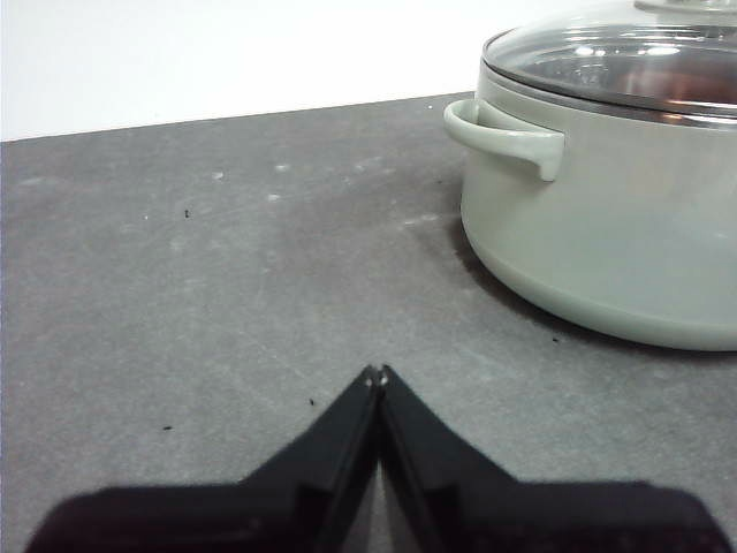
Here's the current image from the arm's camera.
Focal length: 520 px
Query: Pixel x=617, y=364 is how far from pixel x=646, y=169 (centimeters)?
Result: Approx. 11.3 cm
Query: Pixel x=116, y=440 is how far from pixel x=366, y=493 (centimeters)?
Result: Approx. 19.4 cm
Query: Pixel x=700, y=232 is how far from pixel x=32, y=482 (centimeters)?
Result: Approx. 32.2 cm
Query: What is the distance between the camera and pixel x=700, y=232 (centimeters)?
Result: Approx. 23.5 cm
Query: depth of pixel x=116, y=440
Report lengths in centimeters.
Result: Approx. 25.7 cm
